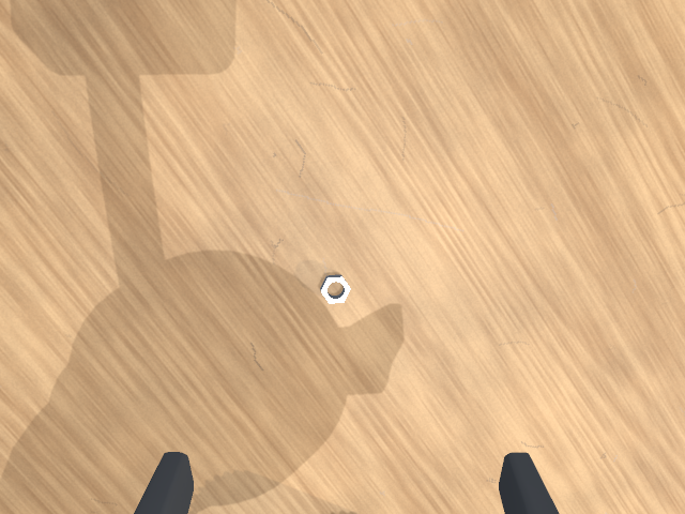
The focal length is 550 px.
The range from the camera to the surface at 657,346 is 224 mm.
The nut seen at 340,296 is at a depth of 202 mm.
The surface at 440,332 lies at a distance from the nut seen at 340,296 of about 43 mm.
